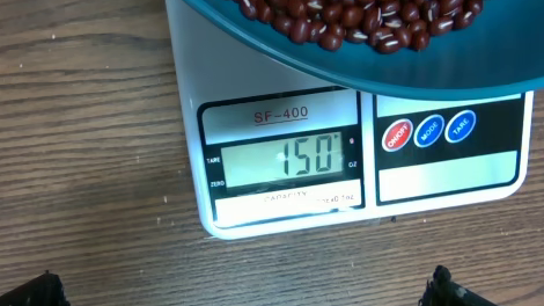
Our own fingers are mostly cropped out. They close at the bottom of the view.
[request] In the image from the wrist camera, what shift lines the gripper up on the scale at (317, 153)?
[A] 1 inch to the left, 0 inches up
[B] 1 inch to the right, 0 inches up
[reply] [B]
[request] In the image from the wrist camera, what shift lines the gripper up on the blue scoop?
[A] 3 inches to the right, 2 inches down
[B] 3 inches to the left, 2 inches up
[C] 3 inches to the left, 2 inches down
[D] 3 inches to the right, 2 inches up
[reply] [D]
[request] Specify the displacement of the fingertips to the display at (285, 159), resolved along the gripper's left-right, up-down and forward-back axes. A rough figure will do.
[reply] 1 inch to the right, 0 inches up, 3 inches forward
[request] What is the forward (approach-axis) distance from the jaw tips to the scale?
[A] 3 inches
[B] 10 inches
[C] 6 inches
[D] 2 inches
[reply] [A]
